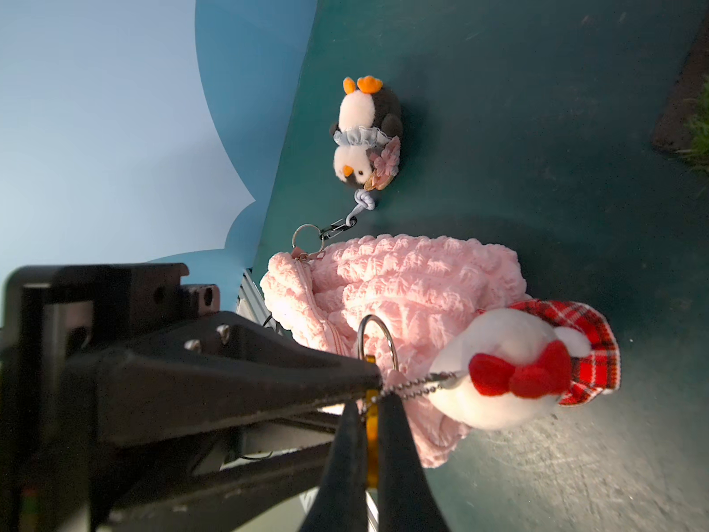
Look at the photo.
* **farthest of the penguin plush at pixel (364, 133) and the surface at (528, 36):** The penguin plush at pixel (364, 133).
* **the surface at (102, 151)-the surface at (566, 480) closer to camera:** The surface at (566, 480).
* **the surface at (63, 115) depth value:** 49.3 cm.
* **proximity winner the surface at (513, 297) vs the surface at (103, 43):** The surface at (513, 297).
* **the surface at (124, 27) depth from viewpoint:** 47.9 cm.
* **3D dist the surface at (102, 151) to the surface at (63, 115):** 6.7 cm.
